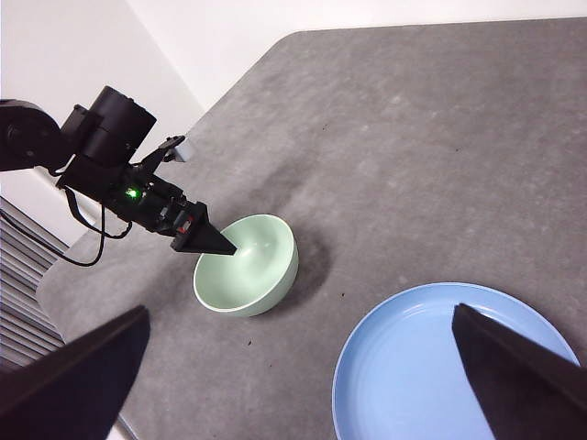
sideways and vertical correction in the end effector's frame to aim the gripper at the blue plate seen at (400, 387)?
right: 4 inches / down: 8 inches
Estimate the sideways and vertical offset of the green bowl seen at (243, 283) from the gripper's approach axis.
left: 3 inches / down: 8 inches
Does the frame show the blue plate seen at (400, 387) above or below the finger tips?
below
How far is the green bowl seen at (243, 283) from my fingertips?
about 16 inches
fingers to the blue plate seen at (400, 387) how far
about 12 inches
